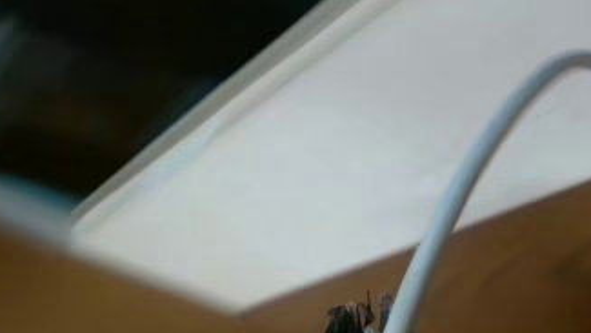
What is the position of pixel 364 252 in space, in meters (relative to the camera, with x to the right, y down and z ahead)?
(0.111, 0.134, 0.928)

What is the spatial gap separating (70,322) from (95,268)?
10.3 centimetres

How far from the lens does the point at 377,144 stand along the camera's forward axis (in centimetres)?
68.9

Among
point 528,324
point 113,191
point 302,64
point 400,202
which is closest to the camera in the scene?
point 302,64

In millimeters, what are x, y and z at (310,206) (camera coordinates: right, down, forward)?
(23, 55, 833)

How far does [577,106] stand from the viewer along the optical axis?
22.96 inches

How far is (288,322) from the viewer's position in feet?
3.486

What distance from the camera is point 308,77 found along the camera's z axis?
2.007 ft

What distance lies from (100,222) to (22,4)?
16.99 inches

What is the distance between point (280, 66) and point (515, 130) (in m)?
0.265

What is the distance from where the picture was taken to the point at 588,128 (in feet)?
1.991

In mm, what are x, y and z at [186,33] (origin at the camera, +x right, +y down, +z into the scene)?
(-238, -296, 1335)

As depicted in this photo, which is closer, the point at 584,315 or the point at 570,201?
the point at 584,315

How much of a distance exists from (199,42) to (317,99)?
0.778m

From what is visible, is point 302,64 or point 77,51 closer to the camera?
point 302,64

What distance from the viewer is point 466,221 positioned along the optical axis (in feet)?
2.650

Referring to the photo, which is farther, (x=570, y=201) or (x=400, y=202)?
(x=400, y=202)

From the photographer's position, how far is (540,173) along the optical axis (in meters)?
0.689

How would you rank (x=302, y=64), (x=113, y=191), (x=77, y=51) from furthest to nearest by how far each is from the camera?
(x=77, y=51), (x=113, y=191), (x=302, y=64)

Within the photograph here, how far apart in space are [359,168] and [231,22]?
33.18 inches

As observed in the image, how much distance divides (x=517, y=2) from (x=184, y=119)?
437 mm

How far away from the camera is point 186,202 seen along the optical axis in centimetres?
88.5

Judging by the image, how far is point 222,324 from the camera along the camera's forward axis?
1.201 meters
